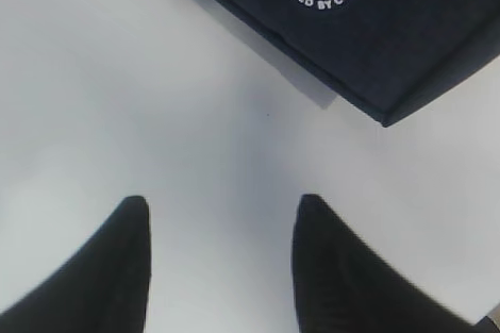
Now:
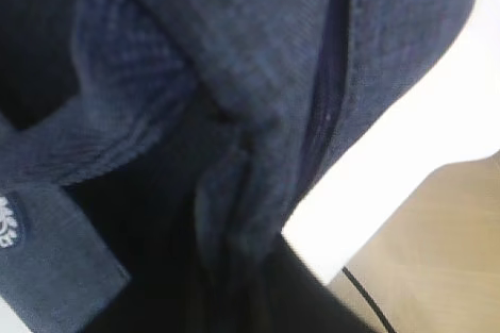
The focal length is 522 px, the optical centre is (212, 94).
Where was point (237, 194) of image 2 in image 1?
moved
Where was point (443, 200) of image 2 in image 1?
out of view
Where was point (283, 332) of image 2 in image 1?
on the gripper
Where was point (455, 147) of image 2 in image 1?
out of view
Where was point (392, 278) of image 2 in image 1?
out of view
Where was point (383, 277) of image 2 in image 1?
out of view
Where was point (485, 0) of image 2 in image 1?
out of view
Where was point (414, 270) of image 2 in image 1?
out of view
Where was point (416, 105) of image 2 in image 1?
out of view
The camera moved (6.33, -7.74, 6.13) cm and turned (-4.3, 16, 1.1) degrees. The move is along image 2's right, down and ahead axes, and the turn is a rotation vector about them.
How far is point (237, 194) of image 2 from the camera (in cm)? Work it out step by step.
Match in image 1: it moved, so can't triangulate
Estimated depth ≈ 8.9 cm
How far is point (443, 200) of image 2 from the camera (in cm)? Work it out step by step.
Match in image 1: out of view, so can't triangulate
Estimated depth ≈ 130.7 cm
